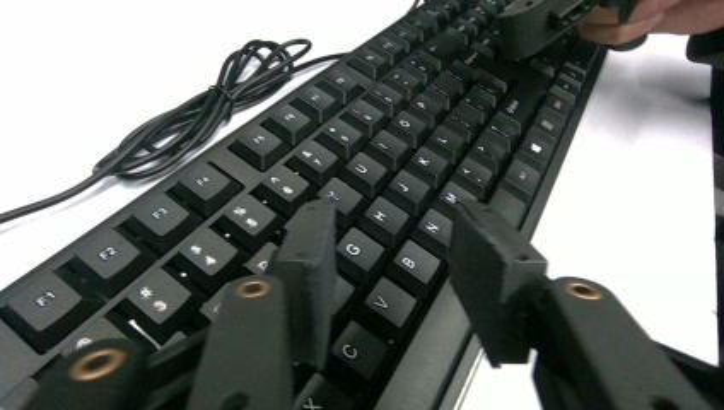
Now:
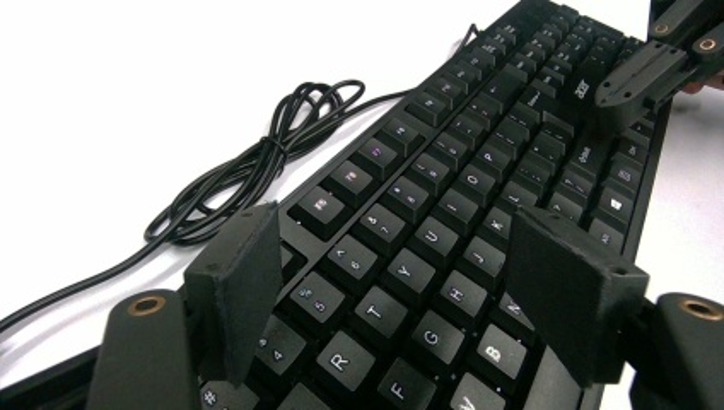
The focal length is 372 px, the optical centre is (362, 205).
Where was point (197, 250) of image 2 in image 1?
[145, 186]
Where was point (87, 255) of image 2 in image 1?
[35, 188]
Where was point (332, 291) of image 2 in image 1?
[264, 210]
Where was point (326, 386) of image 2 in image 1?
hidden
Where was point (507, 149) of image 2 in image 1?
[440, 99]
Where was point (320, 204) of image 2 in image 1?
[258, 139]
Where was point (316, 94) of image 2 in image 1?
[265, 51]
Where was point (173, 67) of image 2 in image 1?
[125, 24]
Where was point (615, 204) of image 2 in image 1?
[536, 148]
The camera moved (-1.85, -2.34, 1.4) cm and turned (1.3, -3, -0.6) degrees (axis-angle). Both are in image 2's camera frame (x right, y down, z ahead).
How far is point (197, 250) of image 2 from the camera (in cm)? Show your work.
Match in image 1: (145, 186)
Lens distortion: small
Corrected for the turn = (145, 186) rotated by (-1.3, 3, 0.6) degrees = (171, 193)
Shift in y = 193 - 250 = -57 px
Pixels from centre = 193 - 205 = -12 px
Depth = (focal length × move down - pixels from centre × move ahead) / shift = (372 × (-2.34) - (-12) × 1.4) / (-57) = (-870.48 - (-16.8)) / (-57) = -853.68 / (-57) = 15.0 cm
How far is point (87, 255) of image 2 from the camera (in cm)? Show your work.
Match in image 1: (35, 188)
Lens distortion: small
Corrected for the turn = (35, 188) rotated by (-1.3, 3, 0.6) degrees = (68, 194)
Shift in y = 194 - 255 = -61 px
Pixels from centre = 194 - 205 = -11 px
Depth = (focal length × move down - pixels from centre × move ahead) / shift = (372 × (-2.34) - (-11) × 1.4) / (-61) = (-870.48 - (-15.4)) / (-61) = -855.08 / (-61) = 14.0 cm
